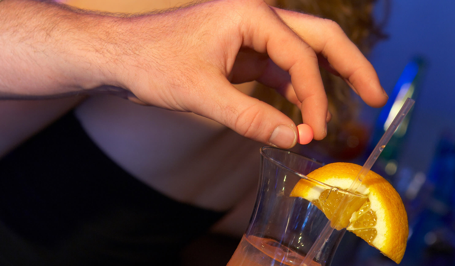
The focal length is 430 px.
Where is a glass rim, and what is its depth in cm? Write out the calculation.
Pixel: (303, 175)
Edge pixels: (261, 148), (366, 197)
Size in pixels = √((366 − 261)² + (197 − 148)²) = 116 px
True size ≈ 7.3 cm
Distance = focal length × true size / size in pixels = 430 × 7.3 / 116 = 27.1 cm
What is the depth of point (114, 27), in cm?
32.2
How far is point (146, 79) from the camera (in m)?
0.299
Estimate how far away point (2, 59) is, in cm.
34.8
